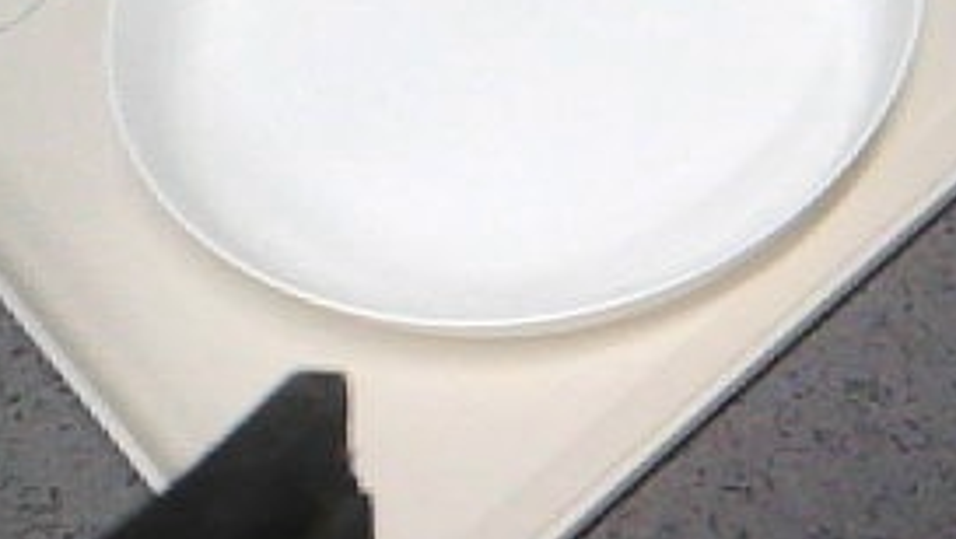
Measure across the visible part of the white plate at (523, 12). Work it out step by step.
True span ≈ 18.2 cm
Opposite edges: (113, 15), (919, 15)
Span in the image = 919 − 113 = 806 px
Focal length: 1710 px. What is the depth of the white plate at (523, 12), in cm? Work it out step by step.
Depth = focal length × true span / span in the image = 1710 × 18.2 / 806 = 38.6 cm
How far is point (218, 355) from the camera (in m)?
0.35
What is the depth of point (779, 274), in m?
0.36
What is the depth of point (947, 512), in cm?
32.3
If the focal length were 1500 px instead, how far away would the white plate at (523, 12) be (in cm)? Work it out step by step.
Depth = focal length × true span / span in the image = 1500 × 18.2 / 806 = 33.9 cm
